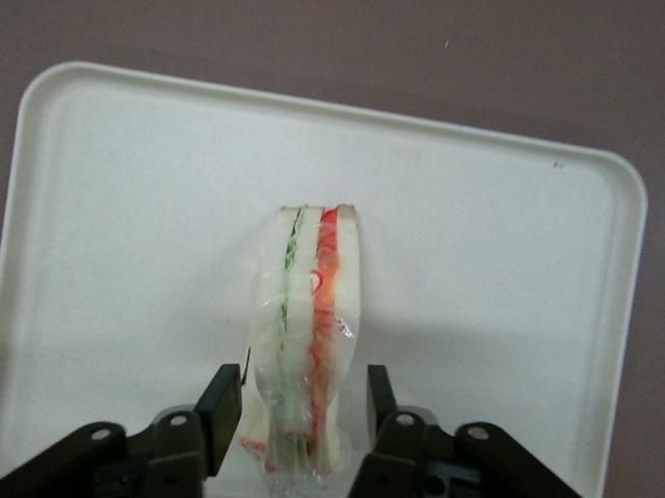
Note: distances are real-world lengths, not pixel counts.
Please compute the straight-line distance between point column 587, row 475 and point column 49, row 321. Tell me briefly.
Just about 350 millimetres.
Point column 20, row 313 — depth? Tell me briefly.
That's 235 millimetres.
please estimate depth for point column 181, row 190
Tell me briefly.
Close to 240 millimetres.
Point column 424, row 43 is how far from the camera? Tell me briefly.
Roughly 250 millimetres from the viewpoint.
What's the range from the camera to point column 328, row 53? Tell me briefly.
Approximately 247 millimetres.
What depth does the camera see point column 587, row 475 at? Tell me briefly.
260 millimetres from the camera.
